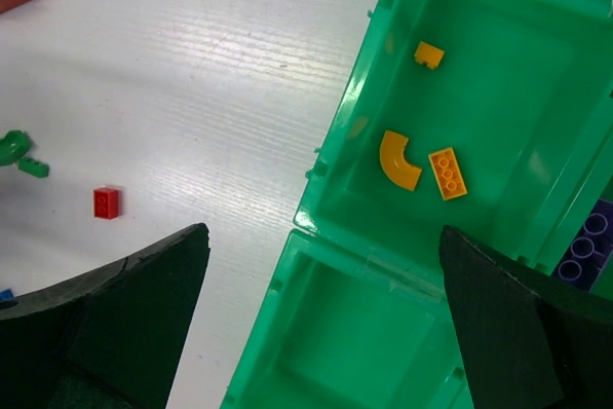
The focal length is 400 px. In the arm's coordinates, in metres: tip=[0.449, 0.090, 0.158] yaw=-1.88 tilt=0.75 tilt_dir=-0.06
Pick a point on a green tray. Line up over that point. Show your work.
Green tray: at (339, 135)
Where the gripper would land: (377, 180)
Offset right in the picture ≈ -0.009 m
Offset up in the picture ≈ 0.035 m
Picture right, in the arm's axes = (cos(yaw), sin(yaw)) = (cos(-1.88), sin(-1.88)) = (-0.304, -0.953)
Picture up, in the arm's axes = (-sin(yaw), cos(yaw)) = (0.953, -0.304)
Move = offset right × picture right + offset up × picture up = -0.009 × (-0.304, -0.953) + 0.035 × (0.953, -0.304) = (0.036, -0.002) m
Goal = tip + move = (0.449, 0.090) + (0.036, -0.002) = (0.485, 0.088) m
Distance to move = √(0.036² + (-0.002)²) = 0.036 m
Already lined up (within 0.02 m)? 0.036 ≥ 0.02, so no
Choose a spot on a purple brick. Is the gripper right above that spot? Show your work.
Purple brick: at (585, 243)
Where the gripper would land: (377, 180)
Offset right in the picture ≈ 0.130 m
Offset up in the picture ≈ -0.031 m
Picture right, in the arm's axes = (cos(yaw), sin(yaw)) = (cos(-1.88), sin(-1.88)) = (-0.304, -0.953)
Picture up, in the arm's axes = (-sin(yaw), cos(yaw)) = (0.953, -0.304)
Move = offset right × picture right + offset up × picture up = 0.130 × (-0.304, -0.953) + (-0.031) × (0.953, -0.304) = (-0.069, -0.114) m
Goal = tip + move = (0.449, 0.090) + (-0.069, -0.114) = (0.380, -0.024) m
Distance to move = √((-0.069)² + (-0.114)²) = 0.133 m
Lined up (within 0.02 m)? 0.133 ≥ 0.02, so no
